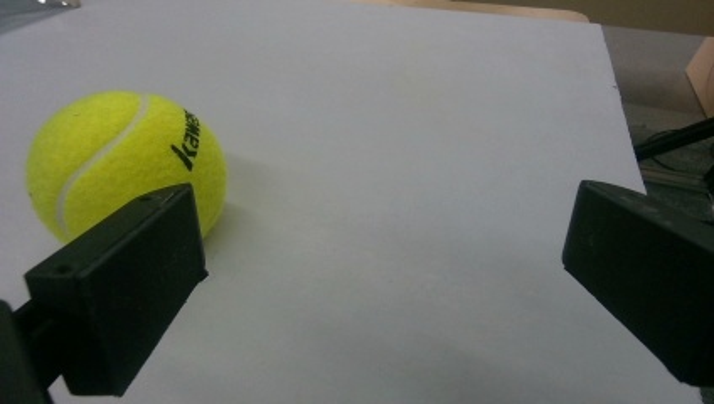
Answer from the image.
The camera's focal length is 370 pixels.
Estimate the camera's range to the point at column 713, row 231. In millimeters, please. Along the camera's viewing axis, the point at column 713, row 231 is 65 mm out.
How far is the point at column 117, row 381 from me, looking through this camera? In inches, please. The estimated depth of the point at column 117, row 381 from the camera is 2.3 in.
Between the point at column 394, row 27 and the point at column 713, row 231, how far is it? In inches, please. The Euclidean distance from the point at column 713, row 231 to the point at column 394, row 27 measures 12.4 in.
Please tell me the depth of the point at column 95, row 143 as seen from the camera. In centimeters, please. The distance between the lens and the point at column 95, row 143 is 11.3 cm.
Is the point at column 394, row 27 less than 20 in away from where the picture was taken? yes
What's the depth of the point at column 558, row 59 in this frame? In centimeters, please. From where the picture was taken, the point at column 558, row 59 is about 26.9 cm away.
